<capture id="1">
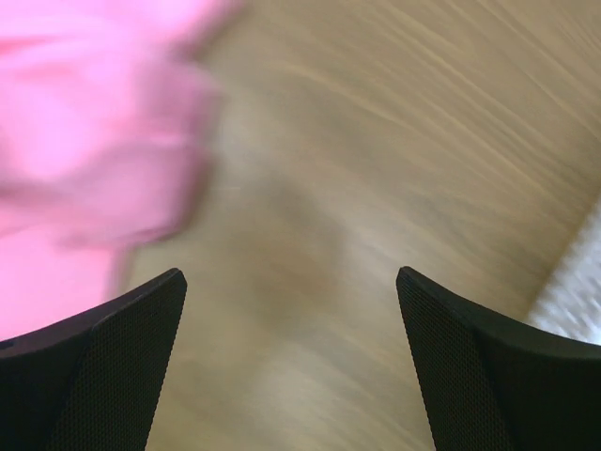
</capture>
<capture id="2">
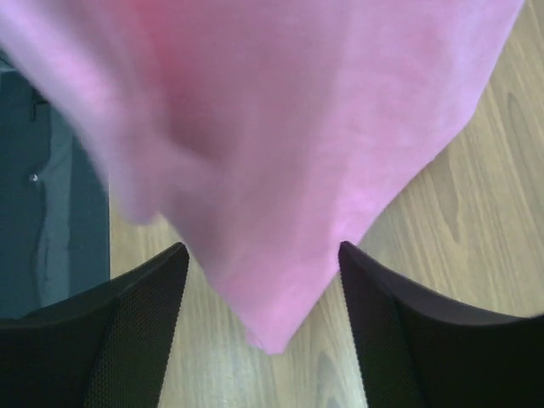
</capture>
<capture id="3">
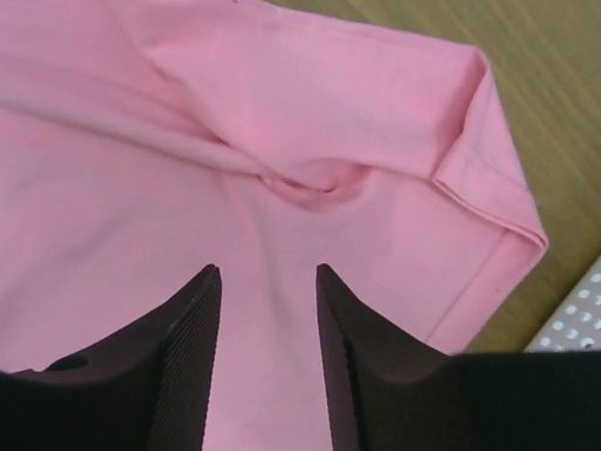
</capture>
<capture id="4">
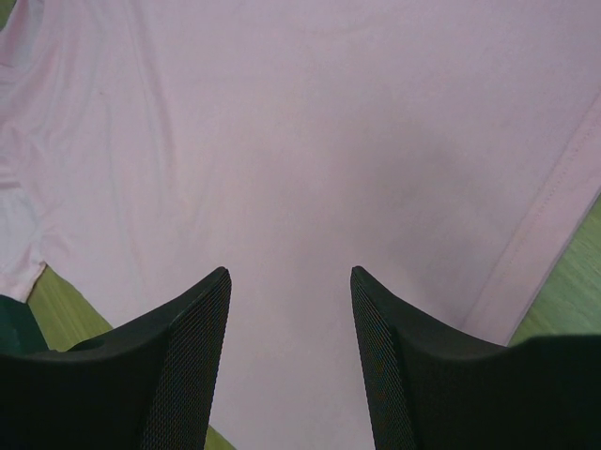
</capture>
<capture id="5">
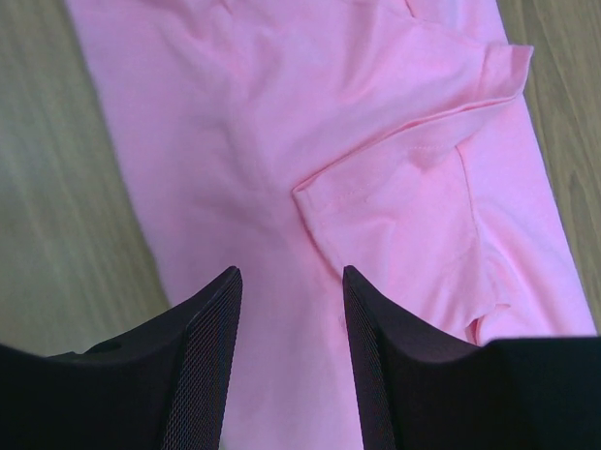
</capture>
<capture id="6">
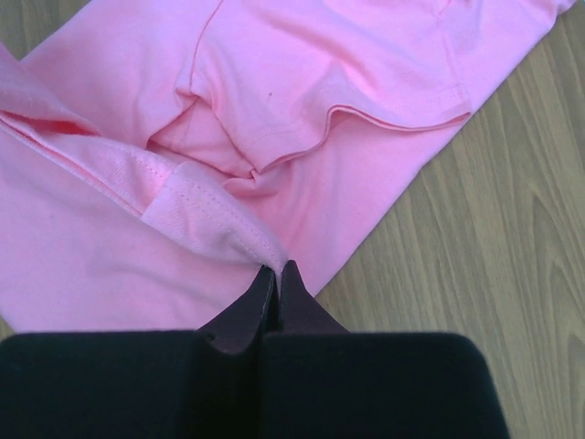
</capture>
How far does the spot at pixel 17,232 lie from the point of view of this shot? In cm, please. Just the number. 22.7
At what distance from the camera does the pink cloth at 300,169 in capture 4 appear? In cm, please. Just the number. 25.7
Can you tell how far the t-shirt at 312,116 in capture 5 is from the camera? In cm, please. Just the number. 19.8
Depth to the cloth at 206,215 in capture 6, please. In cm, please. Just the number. 13.6
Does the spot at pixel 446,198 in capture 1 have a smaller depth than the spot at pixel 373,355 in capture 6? nope
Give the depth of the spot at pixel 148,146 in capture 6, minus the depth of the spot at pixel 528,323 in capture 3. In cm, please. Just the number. -4.8
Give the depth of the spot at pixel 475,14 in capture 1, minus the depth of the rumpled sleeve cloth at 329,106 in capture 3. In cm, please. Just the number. 4.3
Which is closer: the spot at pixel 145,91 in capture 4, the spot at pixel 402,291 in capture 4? spot at pixel 402,291 in capture 4
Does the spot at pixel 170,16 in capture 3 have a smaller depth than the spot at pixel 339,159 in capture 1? yep
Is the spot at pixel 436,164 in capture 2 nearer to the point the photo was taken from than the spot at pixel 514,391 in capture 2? nope
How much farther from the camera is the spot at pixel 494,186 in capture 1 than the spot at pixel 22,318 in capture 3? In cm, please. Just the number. 5.7
